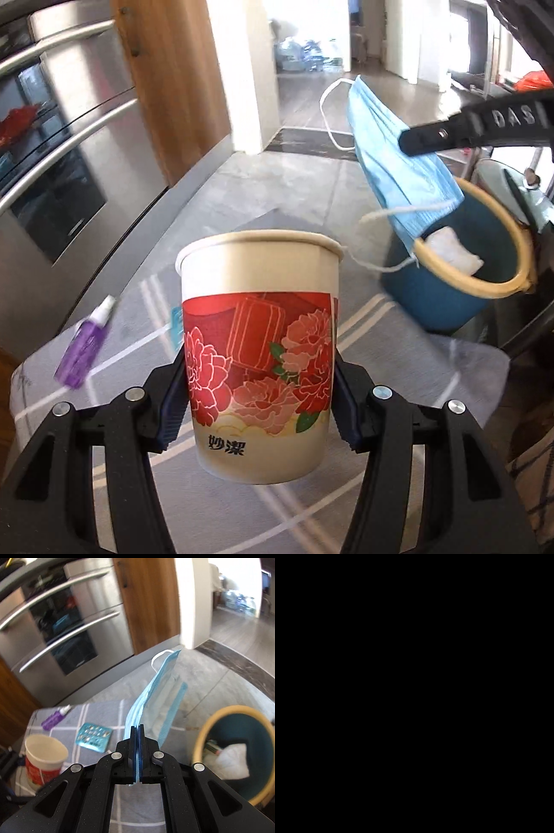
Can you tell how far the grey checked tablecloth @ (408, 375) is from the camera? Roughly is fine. 0.22 m.
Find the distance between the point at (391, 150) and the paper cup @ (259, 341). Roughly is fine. 0.15 m.
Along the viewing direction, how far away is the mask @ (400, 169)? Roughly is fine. 0.15 m.
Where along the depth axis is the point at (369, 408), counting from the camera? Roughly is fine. 0.07 m.
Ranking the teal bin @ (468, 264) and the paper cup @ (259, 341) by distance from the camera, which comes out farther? The teal bin.
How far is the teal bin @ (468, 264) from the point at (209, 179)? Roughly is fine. 0.83 m.
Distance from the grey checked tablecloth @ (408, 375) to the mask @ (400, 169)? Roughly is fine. 0.19 m.
